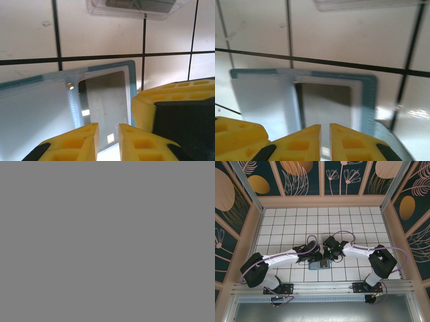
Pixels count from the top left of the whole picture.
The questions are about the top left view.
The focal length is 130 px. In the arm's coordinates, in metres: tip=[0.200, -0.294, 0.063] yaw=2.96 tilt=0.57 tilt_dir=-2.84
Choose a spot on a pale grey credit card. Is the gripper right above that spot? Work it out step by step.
Pale grey credit card: at (104, 97)
Where the gripper would land: (84, 106)
Offset right in the image ~ 0.022 m
Offset up in the image ~ 0.007 m
Image right, in the arm's axes = (cos(yaw), sin(yaw)) = (cos(2.96), sin(2.96)) = (-0.984, 0.181)
Image up, in the arm's axes = (-sin(yaw), cos(yaw)) = (-0.181, -0.984)
Move = offset right * image right + offset up * image up = 0.022 * (-0.984, 0.181) + 0.007 * (-0.181, -0.984) = (-0.023, -0.003) m
Goal = tip + move = (0.200, -0.294) + (-0.023, -0.003) = (0.177, -0.297) m
Distance to move = sqrt((-0.023)**2 + (-0.003)**2) = 0.023 m
Lined up (within 0.02 m)? 0.023 >= 0.02, so no
